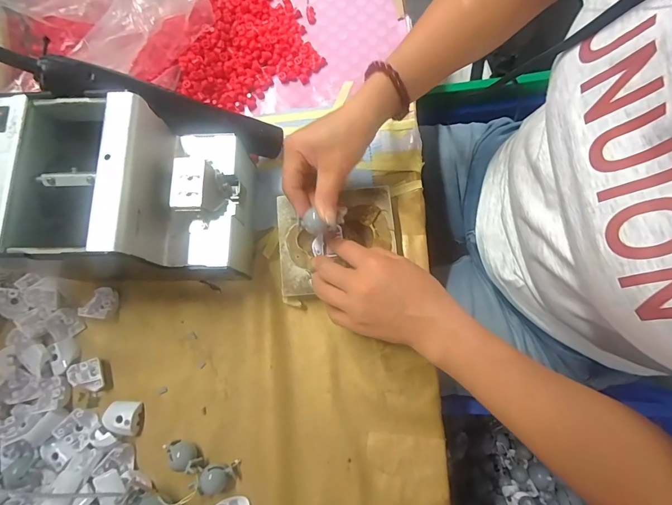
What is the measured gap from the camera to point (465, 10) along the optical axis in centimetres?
30.3

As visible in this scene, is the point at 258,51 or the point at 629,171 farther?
the point at 258,51

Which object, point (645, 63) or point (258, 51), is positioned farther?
point (258, 51)

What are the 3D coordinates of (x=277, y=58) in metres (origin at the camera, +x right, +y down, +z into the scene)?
(-0.069, -0.229, 0.433)

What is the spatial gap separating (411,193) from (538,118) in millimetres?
134

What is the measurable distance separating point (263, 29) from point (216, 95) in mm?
95

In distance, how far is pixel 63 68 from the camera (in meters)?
0.290

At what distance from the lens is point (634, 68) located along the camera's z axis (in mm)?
179

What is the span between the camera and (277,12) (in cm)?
44.8

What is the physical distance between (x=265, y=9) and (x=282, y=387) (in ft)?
1.441

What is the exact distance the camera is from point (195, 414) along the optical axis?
1.205 ft

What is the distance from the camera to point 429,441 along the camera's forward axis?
348mm

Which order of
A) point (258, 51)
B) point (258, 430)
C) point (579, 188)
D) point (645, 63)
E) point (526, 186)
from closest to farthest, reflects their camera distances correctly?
1. point (645, 63)
2. point (579, 188)
3. point (526, 186)
4. point (258, 430)
5. point (258, 51)

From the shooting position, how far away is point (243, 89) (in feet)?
1.398

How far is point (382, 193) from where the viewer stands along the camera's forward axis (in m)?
0.372

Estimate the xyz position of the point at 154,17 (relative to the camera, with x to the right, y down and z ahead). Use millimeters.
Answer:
(-176, -228, 356)

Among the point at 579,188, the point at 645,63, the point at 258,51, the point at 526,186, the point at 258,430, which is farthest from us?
the point at 258,51

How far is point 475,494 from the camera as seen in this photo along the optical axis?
0.590 meters

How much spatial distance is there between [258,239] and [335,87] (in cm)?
19.8

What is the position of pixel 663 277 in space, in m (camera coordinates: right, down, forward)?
(0.153, 0.012, 0.172)

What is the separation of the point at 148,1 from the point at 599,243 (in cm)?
43.2

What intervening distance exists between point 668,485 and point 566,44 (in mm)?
273
